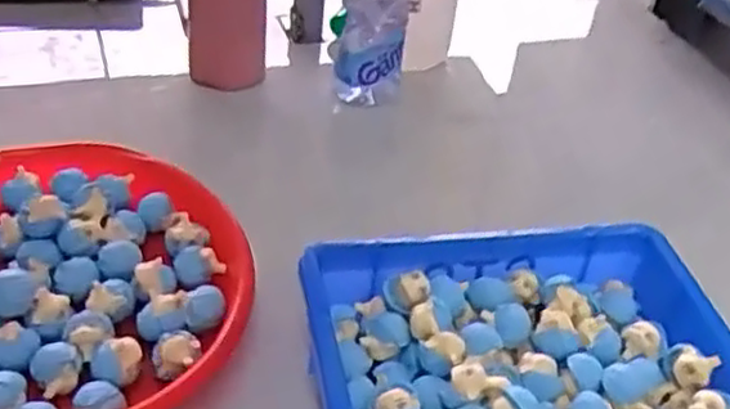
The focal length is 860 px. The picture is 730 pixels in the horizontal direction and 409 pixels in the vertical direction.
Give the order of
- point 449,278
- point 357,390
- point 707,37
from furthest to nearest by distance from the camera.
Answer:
point 707,37
point 449,278
point 357,390

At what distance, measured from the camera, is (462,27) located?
1.200 metres

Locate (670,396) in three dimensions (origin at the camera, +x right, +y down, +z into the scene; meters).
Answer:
(0.180, 0.112, 0.513)

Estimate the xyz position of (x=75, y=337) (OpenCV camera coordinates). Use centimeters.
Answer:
(-16.3, 7.4, 50.0)

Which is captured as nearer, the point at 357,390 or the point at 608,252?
the point at 357,390

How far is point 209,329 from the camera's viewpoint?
0.528 m

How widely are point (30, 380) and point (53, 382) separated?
0.012 meters

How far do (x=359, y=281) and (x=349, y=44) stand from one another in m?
0.253

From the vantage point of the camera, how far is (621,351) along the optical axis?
1.708ft

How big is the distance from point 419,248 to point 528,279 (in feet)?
0.236

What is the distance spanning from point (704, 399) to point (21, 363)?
0.379m

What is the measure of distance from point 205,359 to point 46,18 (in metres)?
0.468

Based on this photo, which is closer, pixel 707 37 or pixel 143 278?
pixel 143 278

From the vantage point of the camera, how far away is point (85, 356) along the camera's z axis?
501 millimetres

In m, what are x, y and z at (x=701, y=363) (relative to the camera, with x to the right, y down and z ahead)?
(0.195, 0.091, 0.502)

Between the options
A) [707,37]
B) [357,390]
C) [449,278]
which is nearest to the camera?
[357,390]

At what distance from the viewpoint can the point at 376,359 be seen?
517mm

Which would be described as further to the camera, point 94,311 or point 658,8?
point 658,8

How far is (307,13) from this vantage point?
2.608 feet

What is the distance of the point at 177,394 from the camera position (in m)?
0.483

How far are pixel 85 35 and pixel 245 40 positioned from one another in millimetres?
151

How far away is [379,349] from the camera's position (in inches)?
20.39

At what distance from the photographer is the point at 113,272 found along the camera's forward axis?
0.551m
